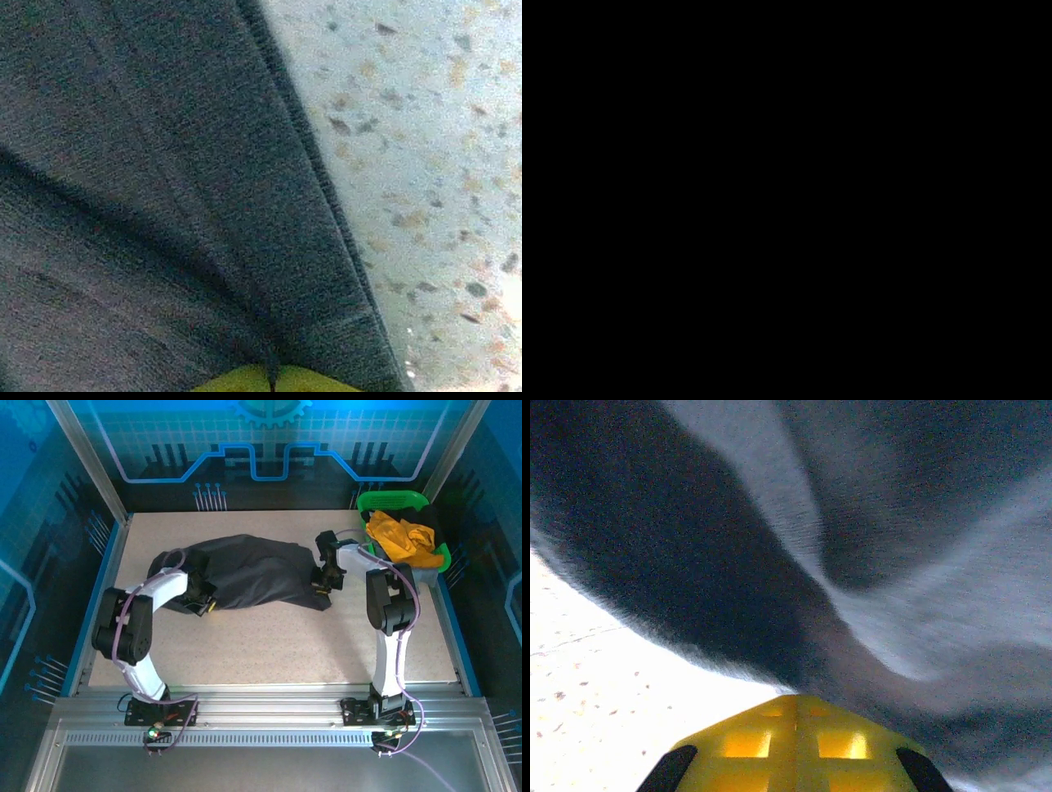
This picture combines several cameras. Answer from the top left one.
How far does the camera sit from the grey-black fabric at (112,150)? No need to be exact. Tell me briefly. Maybe 82 millimetres.
Report the point-to-point distance between the grey-black fabric at (112,150) and the surface at (300,27). No need to be exact. Tell me briefly. Roughly 36 millimetres in a straight line.
What's the depth to the surface at (521,169)? No need to be exact. Tell me briefly. 75 millimetres.
Camera distance of the surface at (300,27)? No need to be exact. Tell me briefly. The surface at (300,27) sits about 72 millimetres away.
Does the gap between the lens and the surface at (358,127) exceed 32 millimetres? (Y/N) Y
Could you estimate how far the surface at (375,106) is from the camera? No need to be exact. Tell me briefly. The depth is 75 millimetres.
Does the surface at (505,87) fall at a range of less than 30 millimetres from the camera? (Y/N) N
